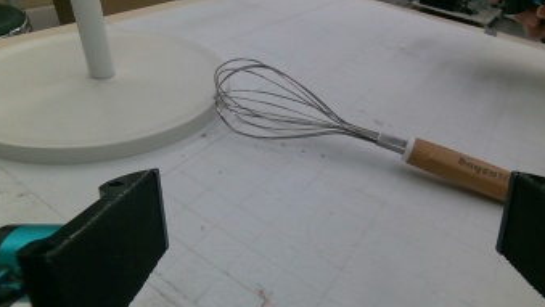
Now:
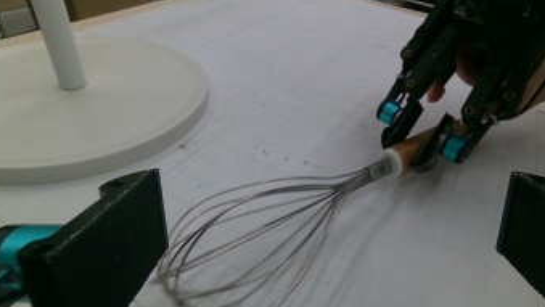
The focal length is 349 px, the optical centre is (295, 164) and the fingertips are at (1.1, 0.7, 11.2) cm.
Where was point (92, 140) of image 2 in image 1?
[120, 126]
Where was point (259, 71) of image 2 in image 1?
[278, 68]
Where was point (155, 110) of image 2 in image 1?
[179, 100]
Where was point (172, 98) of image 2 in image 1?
[195, 90]
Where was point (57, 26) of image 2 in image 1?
[91, 19]
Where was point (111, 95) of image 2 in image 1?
[138, 85]
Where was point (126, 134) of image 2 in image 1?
[152, 121]
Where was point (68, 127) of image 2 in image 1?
[97, 113]
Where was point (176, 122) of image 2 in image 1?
[198, 112]
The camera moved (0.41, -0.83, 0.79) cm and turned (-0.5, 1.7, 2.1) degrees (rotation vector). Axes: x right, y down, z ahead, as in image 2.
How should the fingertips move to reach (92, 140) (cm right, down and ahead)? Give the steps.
In image 1: (120, 126)
Lens distortion: small
With the camera's turn undone = (120, 126) rotated by (0.5, -1.7, -2.1) degrees = (105, 129)
Parallax in x = 105 - 92 = 13 px
Pixels from centre = 105 - 295 = -190 px
Depth = (focal length × move right - pixels from centre × move ahead) / parallax = (349 × 0.41 - (-190) × 0.79) / 13 = (143.09 - (-150.1)) / 13 = 293.19 / 13 = 22.6 cm
Right of the camera = (x - centre x) × depth / focal length = (92 - 295) × 22.6 / 349 = -13.1 cm
Down from the camera = (y - centre y) × depth / focal length = (140 - 164) × 22.6 / 349 = -1.6 cm
Offset = (right, down, depth) - fingertips = (-13.1, -1.6, 22.6) - (1.1, 0.7, 11.2) = (-14.2, -2.3, 11.4) cm
Between the fingers? no
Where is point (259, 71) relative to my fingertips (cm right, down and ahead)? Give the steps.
In image 1: (278, 68)
Lens distortion: small
With the camera's turn undone = (278, 68) rotated by (0.5, -1.7, -2.1) degrees = (264, 65)
Parallax in y = 65 - 71 = -6 px, too small to triangulate
Depth ≈ 35.7 cm
Right of the camera = (x - centre x) × depth / focal length = (259 - 295) × 35.7 / 349 = -3.7 cm
Down from the camera = (y - centre y) × depth / focal length = (71 - 164) × 35.7 / 349 = -9.5 cm
Offset = (right, down, depth) - fingertips = (-3.7, -9.5, 35.7) - (1.1, 0.7, 11.2) = (-4.8, -10.2, 24.5) cm
Between the fingers? no
